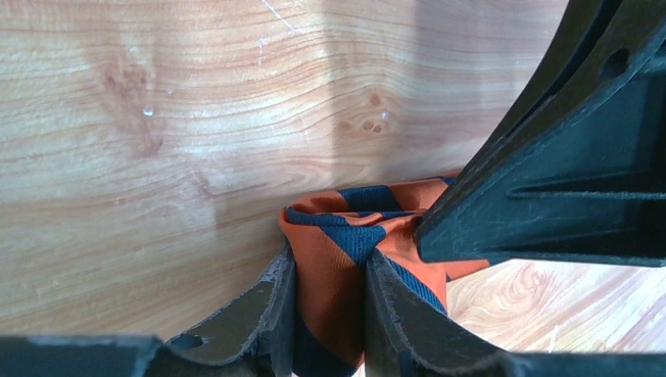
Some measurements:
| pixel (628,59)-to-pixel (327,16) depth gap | 49 mm |
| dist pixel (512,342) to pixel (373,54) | 189 mm |
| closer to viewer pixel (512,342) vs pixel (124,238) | pixel (124,238) |
